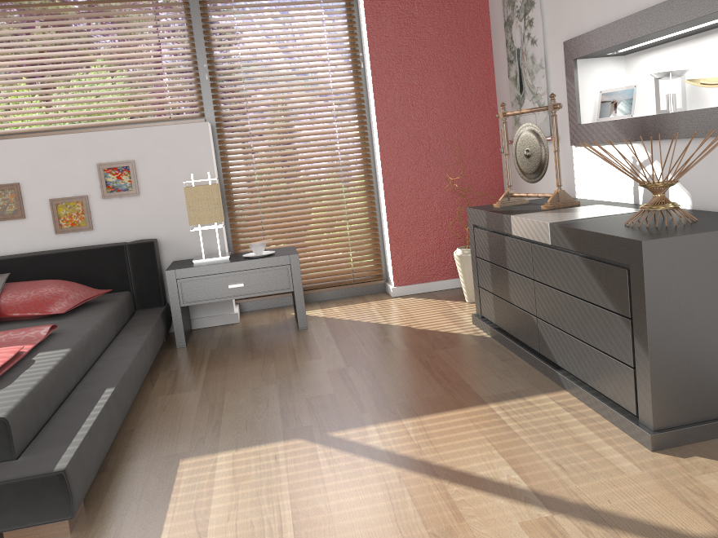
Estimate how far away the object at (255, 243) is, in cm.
401.4
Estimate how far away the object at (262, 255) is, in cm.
404.0
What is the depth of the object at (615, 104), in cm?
339.1
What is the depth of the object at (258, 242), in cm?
403.7
